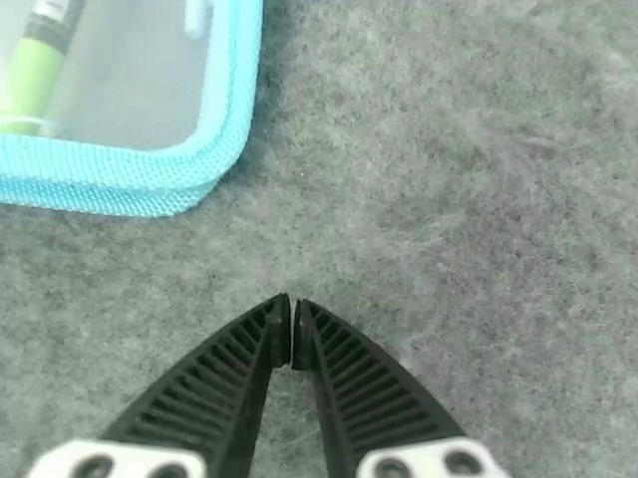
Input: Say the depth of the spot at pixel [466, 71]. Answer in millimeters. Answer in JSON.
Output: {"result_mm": 151}
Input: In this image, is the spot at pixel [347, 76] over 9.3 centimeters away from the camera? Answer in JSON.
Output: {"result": true}
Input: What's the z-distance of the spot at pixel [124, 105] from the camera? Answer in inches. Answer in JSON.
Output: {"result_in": 5.3}
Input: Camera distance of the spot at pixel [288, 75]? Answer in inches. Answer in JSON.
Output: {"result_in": 5.6}
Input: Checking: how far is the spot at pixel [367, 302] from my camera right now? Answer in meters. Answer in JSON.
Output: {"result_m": 0.139}
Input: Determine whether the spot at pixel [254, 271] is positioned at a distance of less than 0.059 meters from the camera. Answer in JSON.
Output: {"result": false}
